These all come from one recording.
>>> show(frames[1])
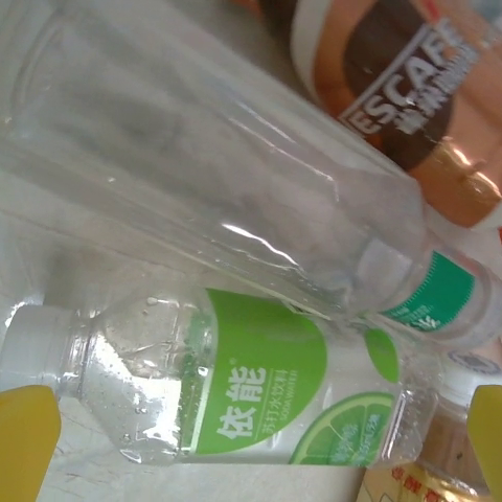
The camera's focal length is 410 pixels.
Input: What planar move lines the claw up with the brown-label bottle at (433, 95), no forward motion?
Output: Right by 5.5 cm, then up by 6.0 cm.
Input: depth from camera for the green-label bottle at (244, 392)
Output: ~14.2 cm.
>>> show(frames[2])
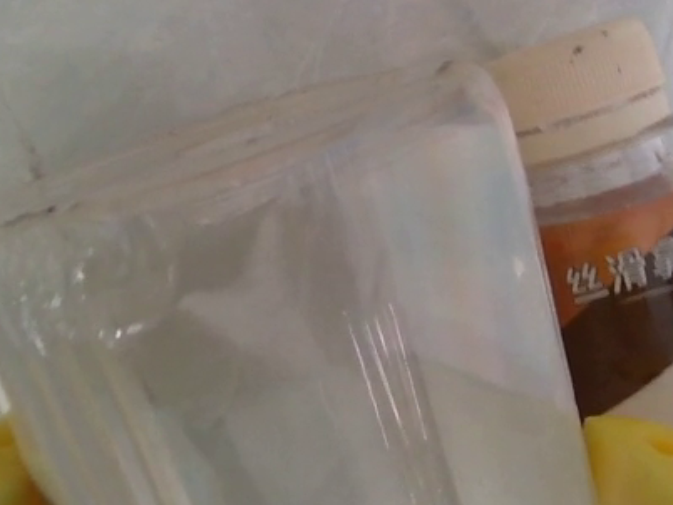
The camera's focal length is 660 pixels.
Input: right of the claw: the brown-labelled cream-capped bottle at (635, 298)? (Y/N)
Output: Y.
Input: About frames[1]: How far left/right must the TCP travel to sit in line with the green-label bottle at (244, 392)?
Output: Left by 0.6 cm.
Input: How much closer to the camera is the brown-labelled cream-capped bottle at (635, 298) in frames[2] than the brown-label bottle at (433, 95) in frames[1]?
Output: 2.9 cm.
